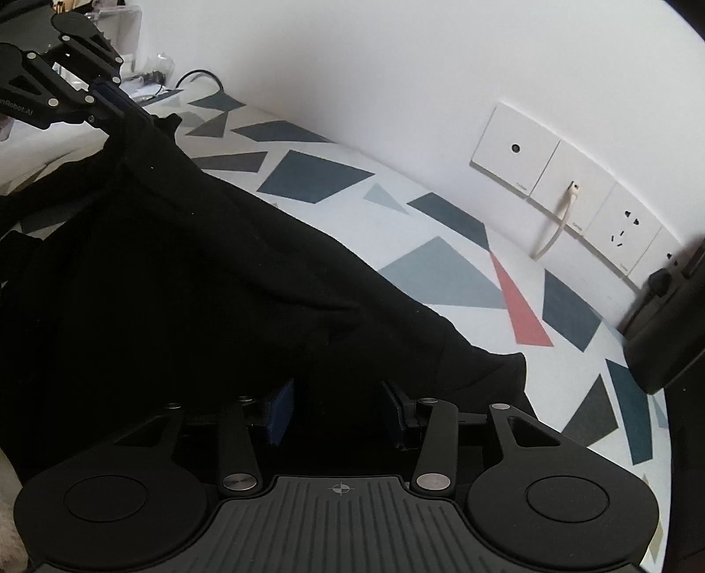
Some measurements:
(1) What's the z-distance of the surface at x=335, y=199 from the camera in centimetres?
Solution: Close to 32.8 cm.
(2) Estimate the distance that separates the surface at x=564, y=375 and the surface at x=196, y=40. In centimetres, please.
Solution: Just about 83.6 cm.
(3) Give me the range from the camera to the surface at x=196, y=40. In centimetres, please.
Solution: Looks like 47.9 cm.
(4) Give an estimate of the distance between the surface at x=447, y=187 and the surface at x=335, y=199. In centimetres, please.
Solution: It's about 17.8 cm.
